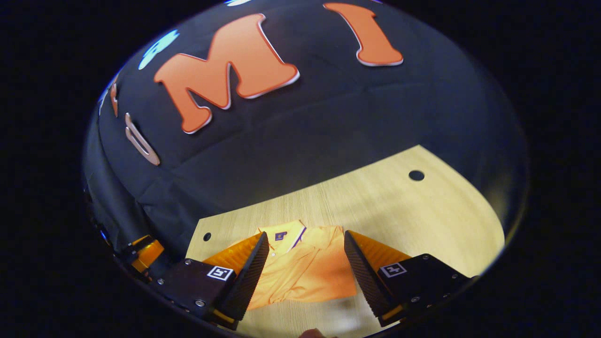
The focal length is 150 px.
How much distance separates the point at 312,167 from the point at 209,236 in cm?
53.4

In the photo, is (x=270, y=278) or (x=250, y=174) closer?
(x=270, y=278)

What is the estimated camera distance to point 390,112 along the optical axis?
1.169 feet

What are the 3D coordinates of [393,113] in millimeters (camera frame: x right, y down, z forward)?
(278, -202, 359)

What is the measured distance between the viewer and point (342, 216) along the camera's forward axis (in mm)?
380

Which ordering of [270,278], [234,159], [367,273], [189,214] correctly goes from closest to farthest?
[367,273], [270,278], [234,159], [189,214]

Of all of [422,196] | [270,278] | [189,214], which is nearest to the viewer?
[270,278]

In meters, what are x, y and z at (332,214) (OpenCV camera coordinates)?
(0.087, 0.134, 0.399)

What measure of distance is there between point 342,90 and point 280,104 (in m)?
0.16

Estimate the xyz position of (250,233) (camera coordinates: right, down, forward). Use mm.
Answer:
(-172, 232, 445)

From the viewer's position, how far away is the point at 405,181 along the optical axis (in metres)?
0.38

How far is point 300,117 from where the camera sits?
1.169ft

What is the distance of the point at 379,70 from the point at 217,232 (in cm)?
84.1

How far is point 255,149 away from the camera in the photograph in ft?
1.35

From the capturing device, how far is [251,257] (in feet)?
0.31

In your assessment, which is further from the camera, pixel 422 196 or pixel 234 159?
pixel 234 159

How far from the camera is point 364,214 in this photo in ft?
1.17

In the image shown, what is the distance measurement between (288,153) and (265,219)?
0.873 feet

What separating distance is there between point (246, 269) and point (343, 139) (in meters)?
0.42

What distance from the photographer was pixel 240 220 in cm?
52.4

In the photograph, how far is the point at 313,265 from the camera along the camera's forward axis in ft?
0.90

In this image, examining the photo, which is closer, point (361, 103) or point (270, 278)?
point (270, 278)

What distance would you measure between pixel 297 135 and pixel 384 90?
290 millimetres
